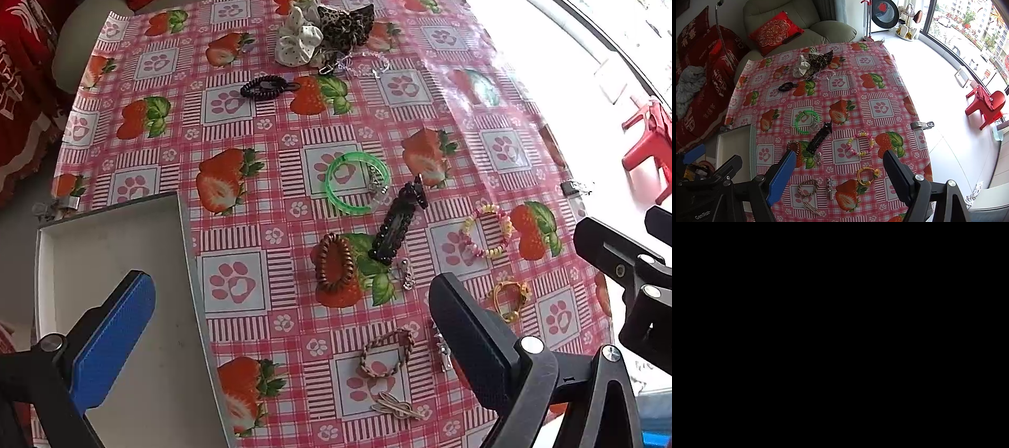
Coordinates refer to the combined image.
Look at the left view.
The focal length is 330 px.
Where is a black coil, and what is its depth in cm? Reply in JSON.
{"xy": [265, 88], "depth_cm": 46.4}
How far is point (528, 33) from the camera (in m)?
1.46
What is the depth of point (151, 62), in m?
0.53
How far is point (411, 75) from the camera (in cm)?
48.3
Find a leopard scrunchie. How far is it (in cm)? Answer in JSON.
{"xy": [344, 26], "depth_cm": 49.1}
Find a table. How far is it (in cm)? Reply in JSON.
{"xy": [472, 113], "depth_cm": 44.6}
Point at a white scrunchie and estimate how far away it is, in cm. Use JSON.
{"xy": [298, 42], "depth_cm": 47.4}
